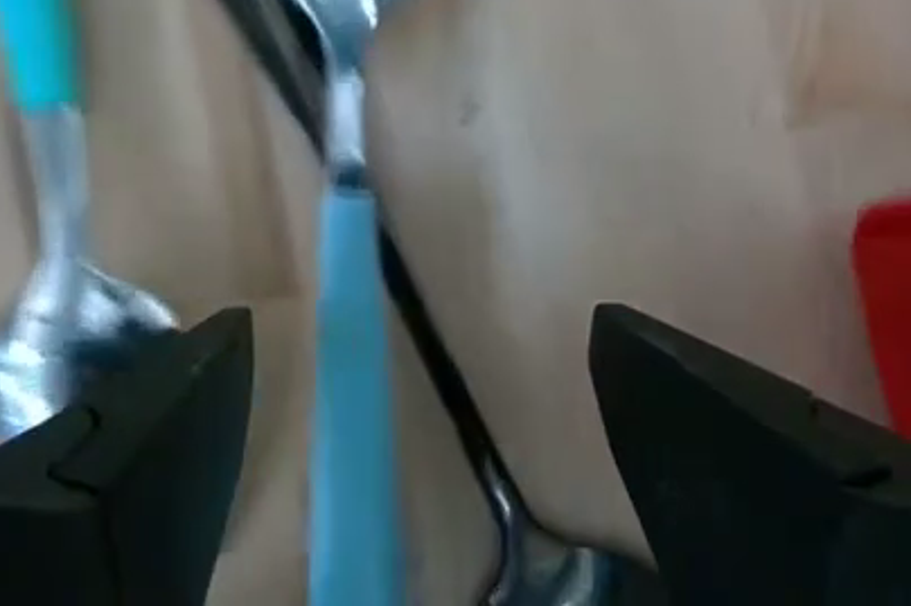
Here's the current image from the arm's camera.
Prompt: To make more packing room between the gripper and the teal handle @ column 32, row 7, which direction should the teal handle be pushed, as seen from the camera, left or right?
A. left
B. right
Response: A

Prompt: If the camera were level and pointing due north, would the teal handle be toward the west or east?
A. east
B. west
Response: B

